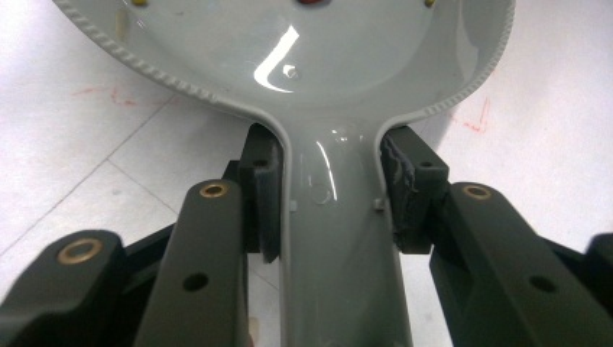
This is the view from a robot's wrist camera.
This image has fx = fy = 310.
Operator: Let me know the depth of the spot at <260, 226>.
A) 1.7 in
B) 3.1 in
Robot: B
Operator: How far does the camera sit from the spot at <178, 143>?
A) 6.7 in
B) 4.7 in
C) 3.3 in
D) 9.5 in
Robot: B
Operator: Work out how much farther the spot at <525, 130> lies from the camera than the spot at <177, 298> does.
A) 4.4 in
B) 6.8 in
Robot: A
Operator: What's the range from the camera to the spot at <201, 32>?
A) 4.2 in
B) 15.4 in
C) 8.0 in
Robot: A
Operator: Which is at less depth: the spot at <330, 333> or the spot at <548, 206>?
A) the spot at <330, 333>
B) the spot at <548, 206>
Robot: A
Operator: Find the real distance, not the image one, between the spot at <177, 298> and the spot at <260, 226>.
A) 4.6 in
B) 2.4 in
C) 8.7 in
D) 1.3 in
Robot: D
